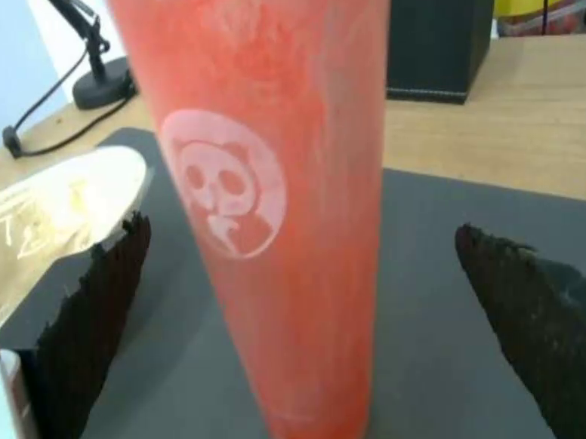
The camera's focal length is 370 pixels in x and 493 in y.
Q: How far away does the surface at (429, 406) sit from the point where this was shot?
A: The distance between the lens and the surface at (429, 406) is 18.6 centimeters.
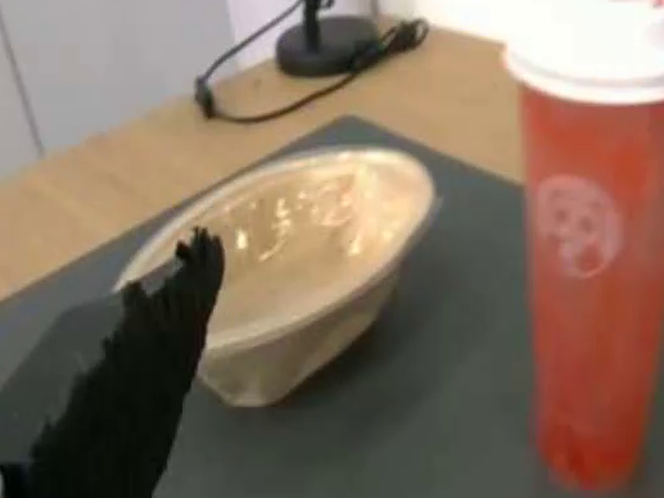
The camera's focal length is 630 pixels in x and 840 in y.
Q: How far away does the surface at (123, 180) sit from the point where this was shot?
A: The distance between the lens and the surface at (123, 180) is 70.3 centimeters.
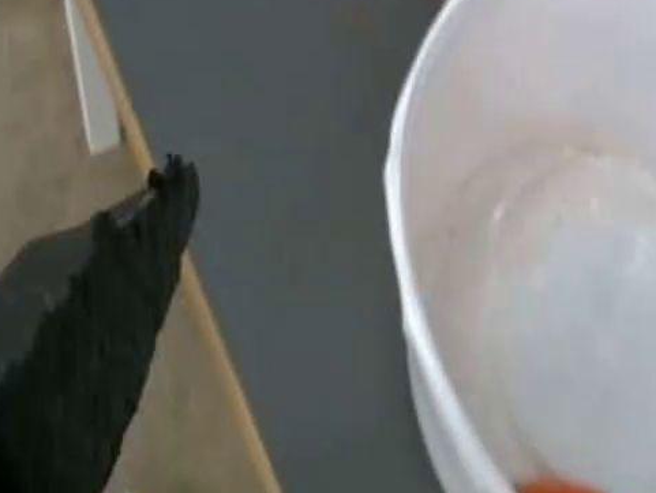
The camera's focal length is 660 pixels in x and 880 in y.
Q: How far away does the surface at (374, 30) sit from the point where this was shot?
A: The distance between the lens and the surface at (374, 30) is 39.0 centimeters.
